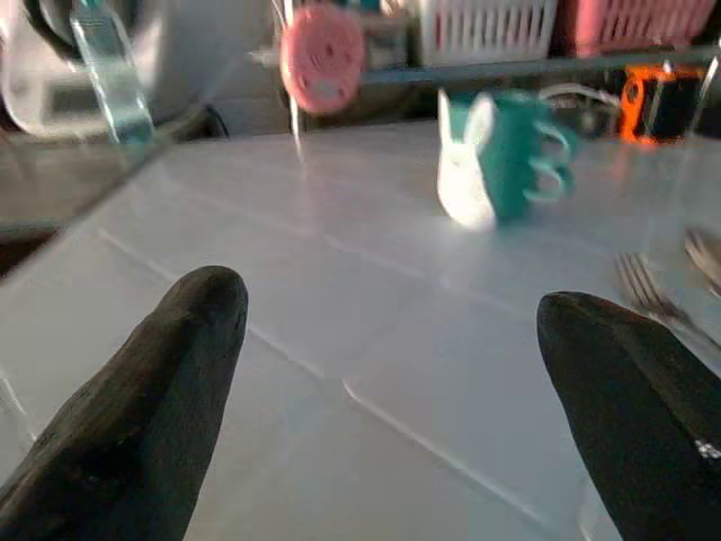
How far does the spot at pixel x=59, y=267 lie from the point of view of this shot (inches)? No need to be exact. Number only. 14
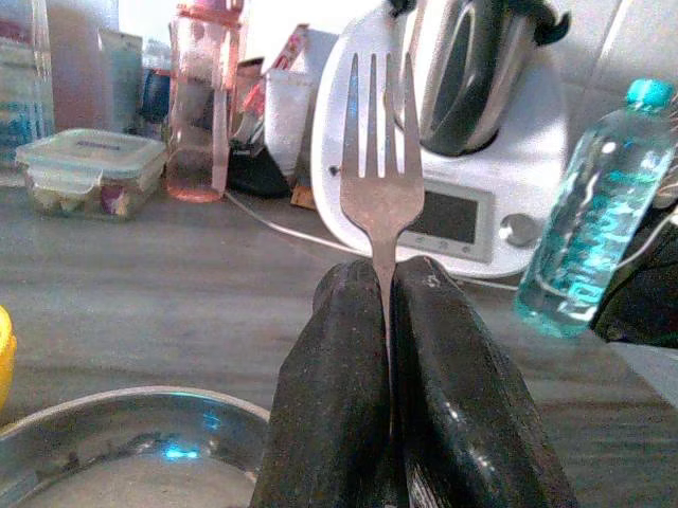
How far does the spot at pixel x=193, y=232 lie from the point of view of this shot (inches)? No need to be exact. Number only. 18
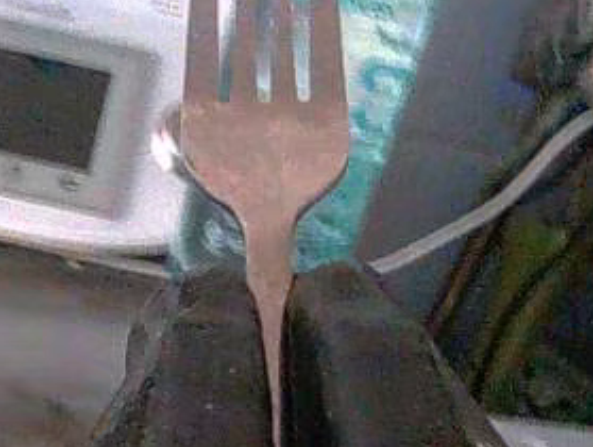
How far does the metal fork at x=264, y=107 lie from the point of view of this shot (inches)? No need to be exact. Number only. 5
